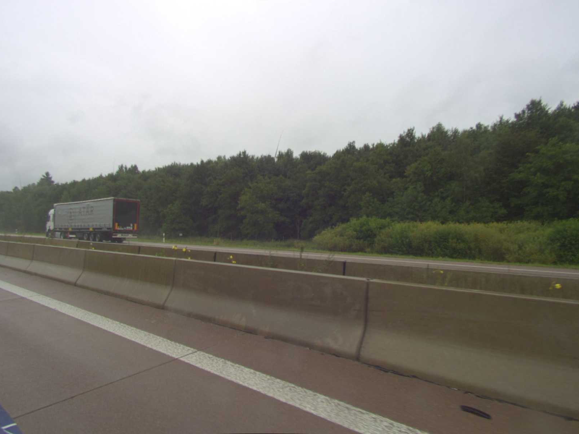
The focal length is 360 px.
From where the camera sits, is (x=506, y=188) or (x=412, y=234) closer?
(x=412, y=234)

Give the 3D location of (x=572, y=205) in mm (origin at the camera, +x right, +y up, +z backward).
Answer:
(25431, 1051, -34370)

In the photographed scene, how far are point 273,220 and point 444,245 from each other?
35.0m

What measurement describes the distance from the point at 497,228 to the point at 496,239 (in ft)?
17.3

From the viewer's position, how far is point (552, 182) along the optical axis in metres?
34.7

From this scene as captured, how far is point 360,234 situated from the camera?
29357 mm

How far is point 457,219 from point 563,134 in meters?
15.0

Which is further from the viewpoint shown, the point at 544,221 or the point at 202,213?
the point at 202,213

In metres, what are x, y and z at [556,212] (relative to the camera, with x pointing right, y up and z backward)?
(23.91, 0.39, -34.16)

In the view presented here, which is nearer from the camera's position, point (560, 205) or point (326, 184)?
point (560, 205)

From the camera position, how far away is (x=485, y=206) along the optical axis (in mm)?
37102

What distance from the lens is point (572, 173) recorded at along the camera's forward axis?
3447 cm

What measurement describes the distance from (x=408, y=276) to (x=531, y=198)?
36.5 m

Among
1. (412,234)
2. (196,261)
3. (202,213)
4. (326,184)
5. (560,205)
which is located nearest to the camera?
(196,261)

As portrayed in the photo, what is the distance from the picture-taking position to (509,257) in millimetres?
21890

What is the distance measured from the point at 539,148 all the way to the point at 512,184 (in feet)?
12.7

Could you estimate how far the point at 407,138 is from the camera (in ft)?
194

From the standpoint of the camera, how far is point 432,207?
4068cm

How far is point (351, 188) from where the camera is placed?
48.2 metres

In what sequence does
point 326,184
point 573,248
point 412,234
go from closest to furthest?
1. point 573,248
2. point 412,234
3. point 326,184

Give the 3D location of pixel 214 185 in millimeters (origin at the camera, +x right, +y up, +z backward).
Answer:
(-15055, 6130, -71155)

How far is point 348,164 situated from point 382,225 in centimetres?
2792

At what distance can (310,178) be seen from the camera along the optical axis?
58.0 m
